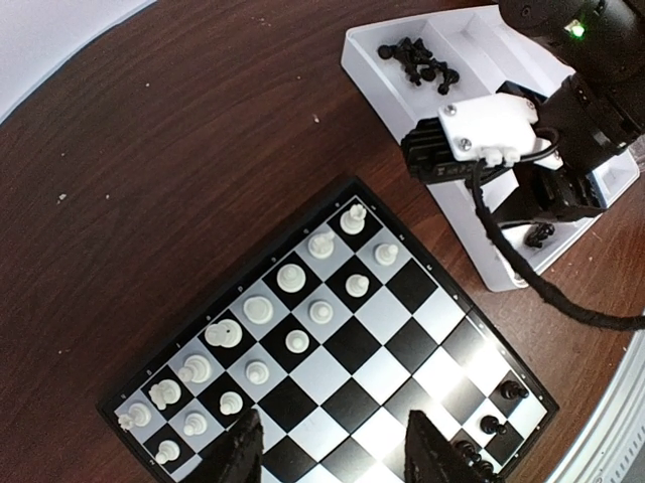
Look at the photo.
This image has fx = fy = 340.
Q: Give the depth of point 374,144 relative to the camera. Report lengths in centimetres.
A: I'd estimate 28.9 centimetres.
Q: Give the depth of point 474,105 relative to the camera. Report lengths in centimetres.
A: I'd estimate 17.3 centimetres.
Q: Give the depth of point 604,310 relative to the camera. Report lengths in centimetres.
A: I'd estimate 28.4 centimetres.
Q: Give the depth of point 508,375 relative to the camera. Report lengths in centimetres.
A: I'd estimate 24.2 centimetres.
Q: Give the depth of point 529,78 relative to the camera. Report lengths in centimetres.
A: I'd estimate 31.0 centimetres.
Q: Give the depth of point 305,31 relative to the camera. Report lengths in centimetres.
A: I'd estimate 31.2 centimetres.
